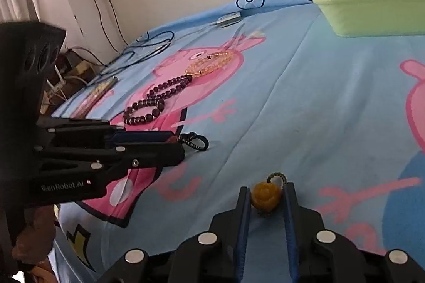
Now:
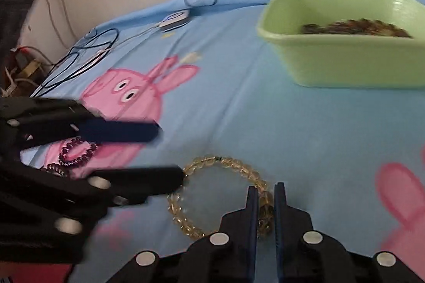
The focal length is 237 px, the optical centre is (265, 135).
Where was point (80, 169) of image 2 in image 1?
[174, 96]
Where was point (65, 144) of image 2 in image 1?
[150, 91]
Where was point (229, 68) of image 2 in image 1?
[289, 35]
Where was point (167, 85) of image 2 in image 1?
[242, 47]
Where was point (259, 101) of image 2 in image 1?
[317, 45]
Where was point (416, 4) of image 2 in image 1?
out of view
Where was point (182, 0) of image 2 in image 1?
[233, 4]
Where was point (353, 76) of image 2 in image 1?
[376, 25]
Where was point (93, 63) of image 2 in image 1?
[156, 53]
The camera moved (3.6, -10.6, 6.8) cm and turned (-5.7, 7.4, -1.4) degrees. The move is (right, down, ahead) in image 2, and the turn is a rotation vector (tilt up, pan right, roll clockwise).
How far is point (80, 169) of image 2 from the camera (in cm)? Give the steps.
Match in image 1: (174, 96)
Lens distortion: too large to triangulate
Depth: about 17.2 cm
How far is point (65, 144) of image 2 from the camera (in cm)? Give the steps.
Match in image 1: (150, 91)
Lens distortion: too large to triangulate
Depth: about 20.4 cm
